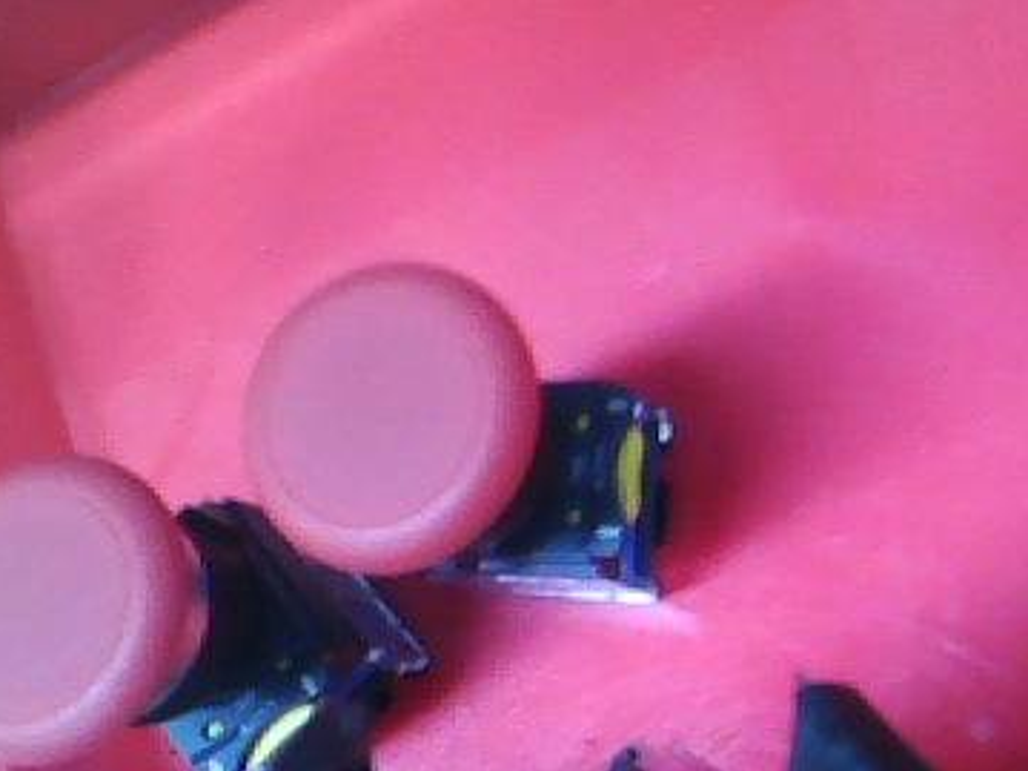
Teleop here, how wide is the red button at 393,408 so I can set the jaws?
3.7 cm

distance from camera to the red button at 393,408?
16.7 cm

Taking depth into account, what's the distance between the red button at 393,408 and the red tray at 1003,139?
12.0 cm

